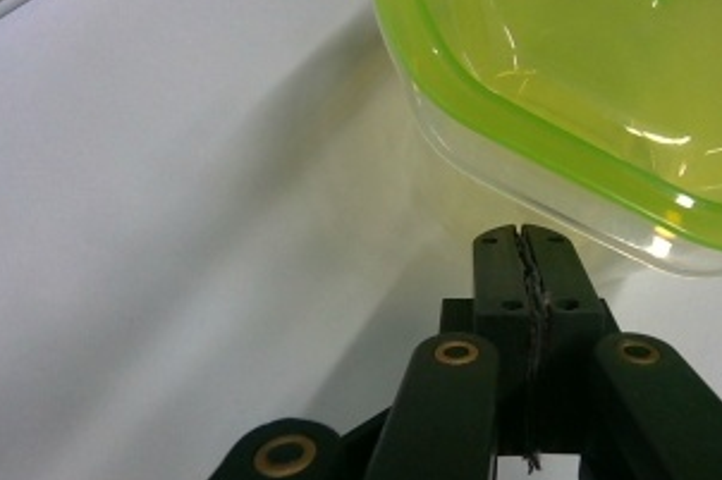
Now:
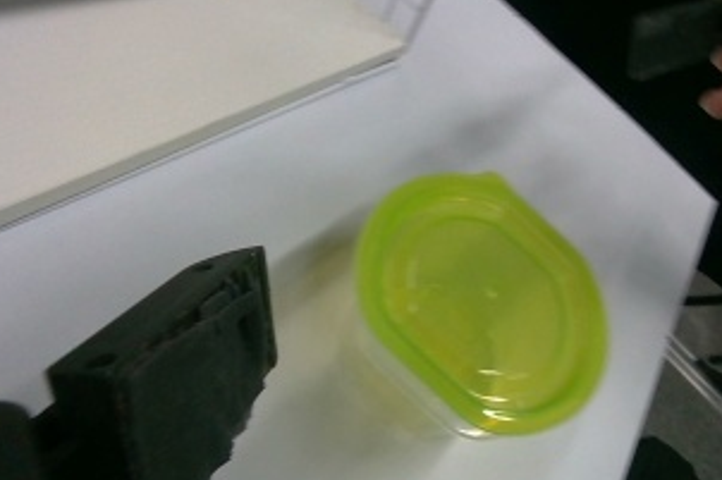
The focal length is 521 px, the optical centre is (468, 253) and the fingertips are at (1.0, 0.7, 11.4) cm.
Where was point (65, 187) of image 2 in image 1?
out of view
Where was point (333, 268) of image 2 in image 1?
[376, 73]
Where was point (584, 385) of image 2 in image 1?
out of view
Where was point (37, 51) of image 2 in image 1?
out of view
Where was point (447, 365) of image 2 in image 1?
[603, 138]
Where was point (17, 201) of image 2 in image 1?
out of view
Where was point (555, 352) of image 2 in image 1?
out of view
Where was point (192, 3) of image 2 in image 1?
out of view
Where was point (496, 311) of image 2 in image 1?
[666, 27]
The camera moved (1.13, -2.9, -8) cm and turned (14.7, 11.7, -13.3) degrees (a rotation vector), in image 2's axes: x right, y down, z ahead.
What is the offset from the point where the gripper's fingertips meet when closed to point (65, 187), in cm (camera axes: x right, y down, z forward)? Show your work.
Same point in image 1: out of view, so can't triangulate
Depth ~ 18.6 cm
Right of the camera ~ -14.6 cm
Down from the camera ~ -2.4 cm
Offset = (right, down, depth) - fingertips = (-14.6, -2.4, 18.6) - (1.0, 0.7, 11.4) = (-15.6, -3.1, 7.2) cm
Between the fingers? no
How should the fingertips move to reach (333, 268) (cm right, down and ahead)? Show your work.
Same point in image 1: (376, 73)
Lens distortion: small
Corrected for the turn = (376, 73) rotated by (-14.7, -11.7, 13.3) degrees = (299, 179)
Disparity in y = 179 - 268 = -89 px
Pixels from centre = 179 - 253 = -74 px
Depth = (focal length * move down - pixels from centre * move ahead) / disparity = (521 * (-2.9) - (-74) * (-8)) / (-89) = (-1510.9 - 592) / (-89) = -2102.9 / (-89) = 23.6 cm
Right of the camera = (x - centre x) * depth / focal length = (333 - 468) * 23.6 / 521 = -6.1 cm
Down from the camera = (y - centre y) * depth / focal length = (268 - 253) * 23.6 / 521 = 0.7 cm
Offset = (right, down, depth) - fingertips = (-6.1, 0.7, 23.6) - (1.0, 0.7, 11.4) = (-7.1, 0.0, 12.2) cm
Between the fingers? no
